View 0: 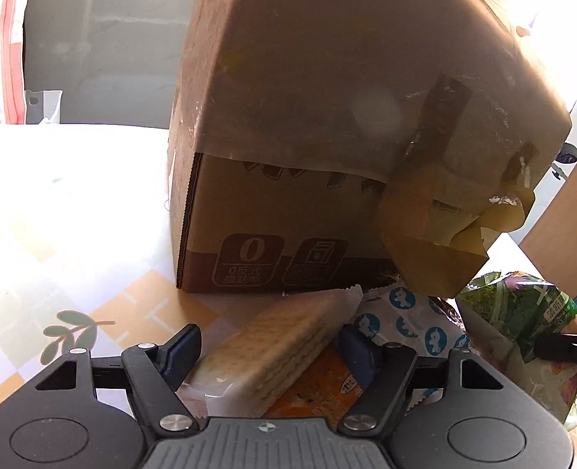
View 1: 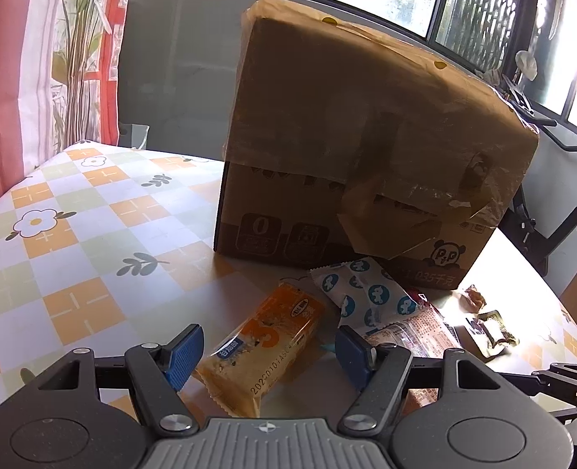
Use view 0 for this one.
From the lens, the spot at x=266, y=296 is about 8.0 inches away.
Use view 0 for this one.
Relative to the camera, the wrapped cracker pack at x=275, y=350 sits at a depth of 4.6 inches.
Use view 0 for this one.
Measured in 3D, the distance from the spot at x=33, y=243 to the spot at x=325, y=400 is 8.2 inches.
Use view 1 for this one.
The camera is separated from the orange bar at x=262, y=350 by 7.2 inches.
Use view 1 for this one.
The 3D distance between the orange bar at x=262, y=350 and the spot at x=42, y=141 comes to 20.2 inches.
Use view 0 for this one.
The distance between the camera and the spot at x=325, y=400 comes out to 5.1 inches.
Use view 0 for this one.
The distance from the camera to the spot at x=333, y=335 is 5.8 inches.
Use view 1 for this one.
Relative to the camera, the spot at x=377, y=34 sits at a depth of 7.4 inches.
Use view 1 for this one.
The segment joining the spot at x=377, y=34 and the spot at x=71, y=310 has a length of 12.2 inches.
